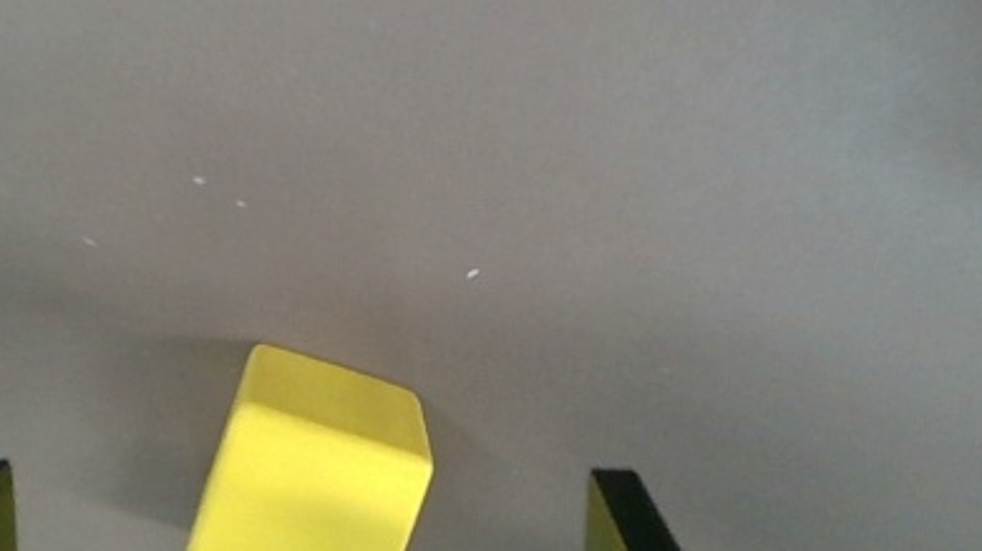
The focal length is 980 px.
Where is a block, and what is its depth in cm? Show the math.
Pixel: (310, 491)
Edges: (212, 462), (413, 529)
Span in the image = sqrt((413 - 212)^2 + (529 - 462)^2) = 212 px
Real span ≈ 5.0 cm
Distance from the camera = focal length * real span / span in the image = 980 * 5.0 / 212 = 23.1 cm
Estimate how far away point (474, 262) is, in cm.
27.5
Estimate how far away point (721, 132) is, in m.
0.273
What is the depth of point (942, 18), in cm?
27.2
